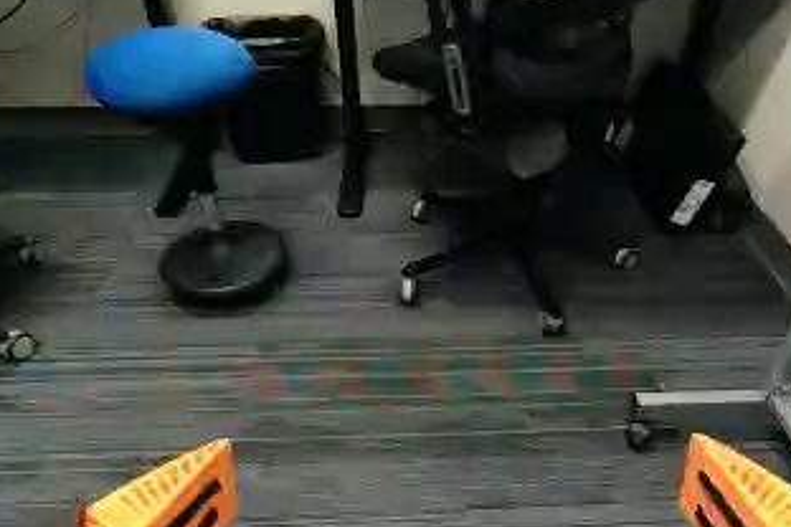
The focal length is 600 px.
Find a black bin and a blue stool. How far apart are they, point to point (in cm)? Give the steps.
Black bin: at (277, 120), depth ≈ 198.7 cm
Blue stool: at (171, 77), depth ≈ 111.0 cm
Difference across the image ≈ 21.8 cm
Depth difference = 198.7 - 111.0 = 87.7 cm
Straight-line distance = √(difference across the image² + depth difference²) = √(21.8² + 87.7²) = 90.4 cm
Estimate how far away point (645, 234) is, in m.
1.79
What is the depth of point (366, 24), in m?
2.03
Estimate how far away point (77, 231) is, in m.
1.75
